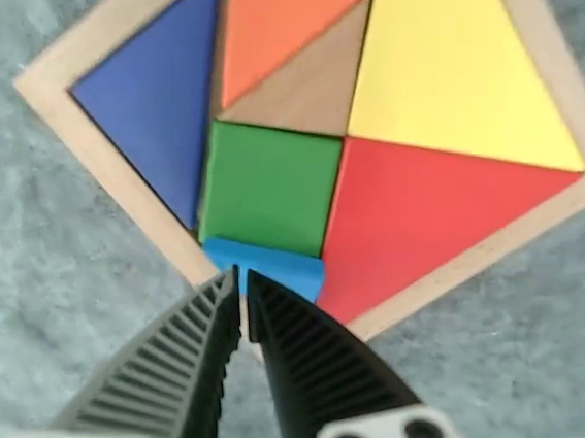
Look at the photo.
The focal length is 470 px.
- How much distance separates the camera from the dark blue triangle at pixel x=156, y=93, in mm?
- approximately 122 mm
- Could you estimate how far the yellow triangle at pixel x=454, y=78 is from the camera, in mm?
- approximately 123 mm
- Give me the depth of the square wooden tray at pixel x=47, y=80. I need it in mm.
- approximately 120 mm
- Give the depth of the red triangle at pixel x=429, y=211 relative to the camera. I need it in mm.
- approximately 136 mm
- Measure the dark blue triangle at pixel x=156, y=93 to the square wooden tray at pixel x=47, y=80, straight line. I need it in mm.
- approximately 28 mm
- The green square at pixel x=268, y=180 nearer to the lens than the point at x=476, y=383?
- yes
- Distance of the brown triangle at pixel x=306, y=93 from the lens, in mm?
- approximately 123 mm
